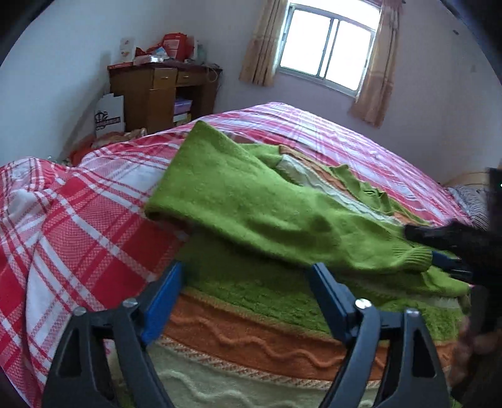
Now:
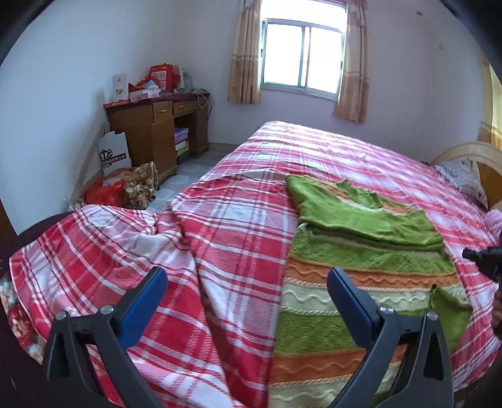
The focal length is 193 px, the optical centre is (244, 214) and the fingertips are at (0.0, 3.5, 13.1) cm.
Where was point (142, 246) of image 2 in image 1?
[12, 204]
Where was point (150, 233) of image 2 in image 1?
[32, 189]
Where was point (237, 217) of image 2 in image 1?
[134, 183]
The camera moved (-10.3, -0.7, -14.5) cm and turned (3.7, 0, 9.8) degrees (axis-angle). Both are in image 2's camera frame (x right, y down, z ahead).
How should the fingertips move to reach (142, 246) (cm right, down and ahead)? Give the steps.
In image 1: (12, 204)
Lens distortion: too large to triangulate
Depth by eye: about 22.9 cm
Right of the camera: about -13.7 cm
Down from the camera: about 4.4 cm
From the fingertips = (right, down, depth) - fingertips = (-13.7, 4.4, 22.9) - (0.0, 3.5, 13.1) = (-13.7, 0.9, 9.8) cm
Is that point where the fingertips would close? no
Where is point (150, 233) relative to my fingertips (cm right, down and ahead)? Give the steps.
In image 1: (32, 189)
Lens distortion: too large to triangulate
Depth by eye: about 26.2 cm
Right of the camera: about -14.0 cm
Down from the camera: about 2.8 cm
From the fingertips = (right, down, depth) - fingertips = (-14.0, 2.8, 26.2) - (0.0, 3.5, 13.1) = (-14.0, -0.7, 13.1) cm
Is that point where the fingertips would close? no
